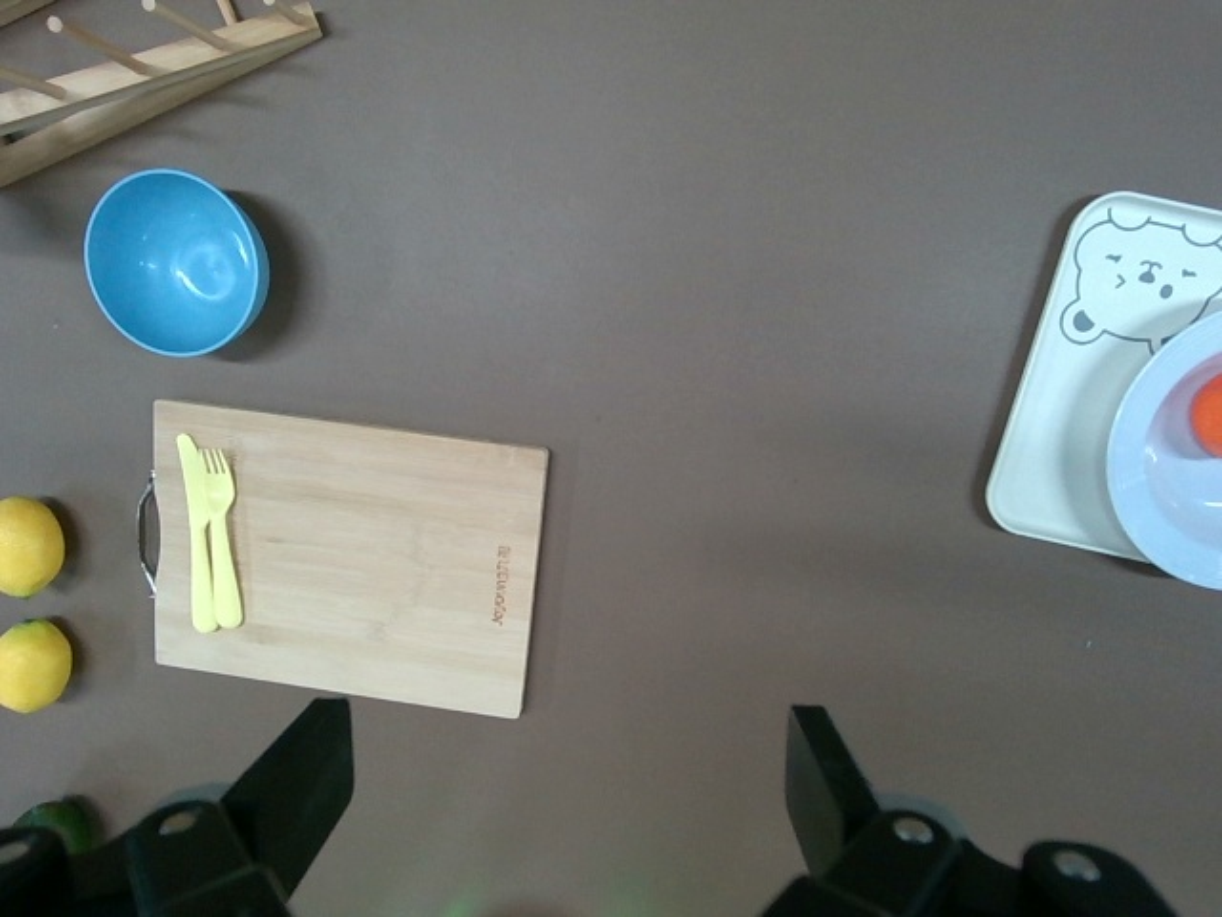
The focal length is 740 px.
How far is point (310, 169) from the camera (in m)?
0.574
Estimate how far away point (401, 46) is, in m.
0.553
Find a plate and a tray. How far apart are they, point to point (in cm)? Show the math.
Plate: pixel (1165, 482), depth: about 57.7 cm
Tray: pixel (1138, 268), depth: about 55.1 cm
Difference in the image plane: about 16.6 cm
Depth difference = 57.7 - 55.1 = 2.6 cm
Total distance = sqrt(difference in the image plane^2 + depth difference^2) = sqrt(16.6^2 + 2.6^2) = 16.8 cm
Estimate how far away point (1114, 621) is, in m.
0.603
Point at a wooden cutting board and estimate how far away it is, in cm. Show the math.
Position in the image: (388, 543)
Edges: (161, 536), (533, 583)
Apparent size = sqrt((533 - 161)^2 + (583 - 536)^2) = 375 px
Actual size: about 32.2 cm
Distance = focal length * actual size / apparent size = 740 * 32.2 / 375 = 63.5 cm
